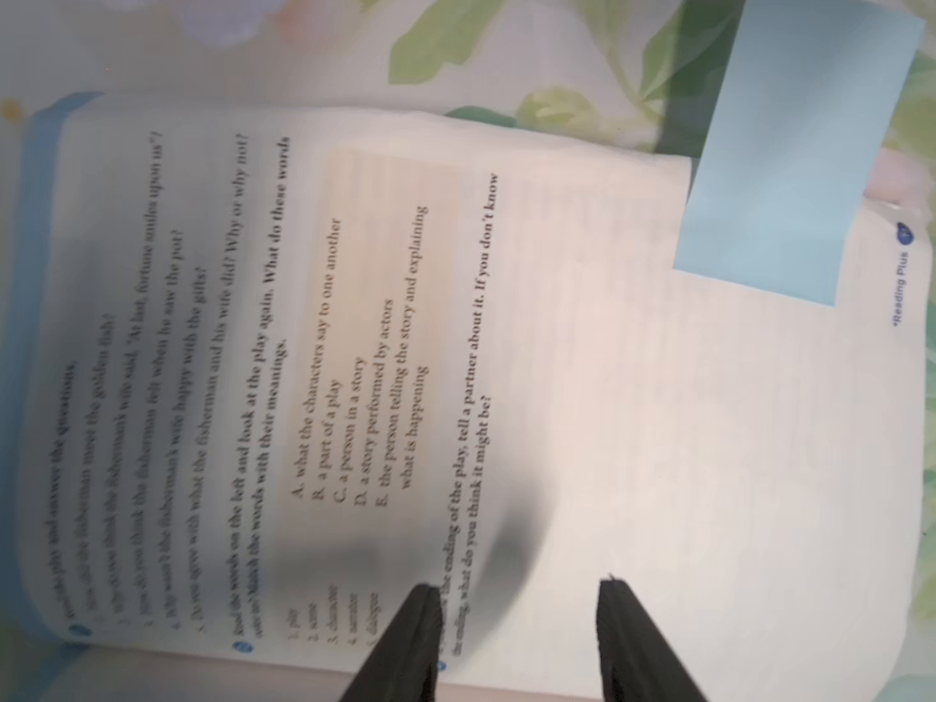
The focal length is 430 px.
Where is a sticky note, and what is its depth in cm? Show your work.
Pixel: (822, 58)
Opposite edges: (713, 116), (871, 167)
Span in pixels = √((871 - 713)² + (167 - 116)²) = 166 px
Actual span ≈ 4.9 cm
Depth = focal length × actual span / span in pixels = 430 × 4.9 / 166 = 12.7 cm
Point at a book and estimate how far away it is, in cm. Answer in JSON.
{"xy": [368, 363], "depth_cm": 12.5}
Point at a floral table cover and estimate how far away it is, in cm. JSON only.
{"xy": [556, 32], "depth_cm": 13.6}
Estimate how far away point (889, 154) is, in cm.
14.2
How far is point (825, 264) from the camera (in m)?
0.134
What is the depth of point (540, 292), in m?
0.128
